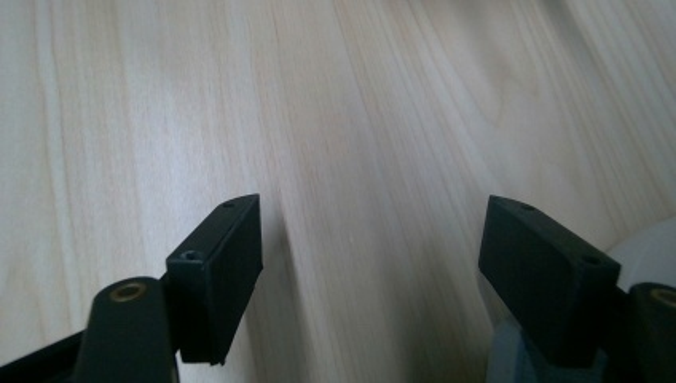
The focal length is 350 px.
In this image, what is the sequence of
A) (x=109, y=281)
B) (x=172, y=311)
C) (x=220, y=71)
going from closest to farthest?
(x=172, y=311) → (x=109, y=281) → (x=220, y=71)

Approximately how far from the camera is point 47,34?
12.7 cm

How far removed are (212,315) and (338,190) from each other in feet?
0.218

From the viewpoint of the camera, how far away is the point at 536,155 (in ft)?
0.428

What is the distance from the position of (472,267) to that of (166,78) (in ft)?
0.419

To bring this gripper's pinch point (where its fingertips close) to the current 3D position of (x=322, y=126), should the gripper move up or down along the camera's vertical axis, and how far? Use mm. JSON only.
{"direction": "up", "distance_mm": 30}

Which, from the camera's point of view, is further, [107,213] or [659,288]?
[107,213]

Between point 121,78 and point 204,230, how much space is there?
0.089 meters

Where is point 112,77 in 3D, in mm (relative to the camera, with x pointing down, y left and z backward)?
(-41, 81, -124)

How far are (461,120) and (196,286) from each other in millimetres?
110

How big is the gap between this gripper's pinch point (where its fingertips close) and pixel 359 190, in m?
0.011

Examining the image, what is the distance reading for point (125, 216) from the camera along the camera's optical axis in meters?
0.112

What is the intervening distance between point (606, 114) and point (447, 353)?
114 mm

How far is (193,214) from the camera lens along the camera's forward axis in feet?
0.373

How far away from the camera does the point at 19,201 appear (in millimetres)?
110

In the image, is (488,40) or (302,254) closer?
(302,254)

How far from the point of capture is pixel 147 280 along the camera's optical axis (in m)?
0.061

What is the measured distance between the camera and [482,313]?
11.3 centimetres

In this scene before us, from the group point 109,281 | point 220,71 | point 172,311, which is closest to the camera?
point 172,311

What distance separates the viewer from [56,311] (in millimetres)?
102

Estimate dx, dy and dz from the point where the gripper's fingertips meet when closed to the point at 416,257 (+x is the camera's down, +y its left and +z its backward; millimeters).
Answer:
(16, -18, -4)

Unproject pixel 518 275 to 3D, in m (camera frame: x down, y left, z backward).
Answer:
(0.020, -0.042, -0.080)

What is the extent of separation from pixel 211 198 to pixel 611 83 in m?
0.165

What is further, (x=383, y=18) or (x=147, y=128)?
(x=383, y=18)

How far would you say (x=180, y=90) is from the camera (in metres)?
0.125

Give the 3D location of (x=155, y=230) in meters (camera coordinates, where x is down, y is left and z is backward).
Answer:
(0.013, 0.059, -0.111)

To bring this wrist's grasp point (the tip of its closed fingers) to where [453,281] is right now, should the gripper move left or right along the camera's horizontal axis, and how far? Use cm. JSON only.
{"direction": "right", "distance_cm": 3.0}
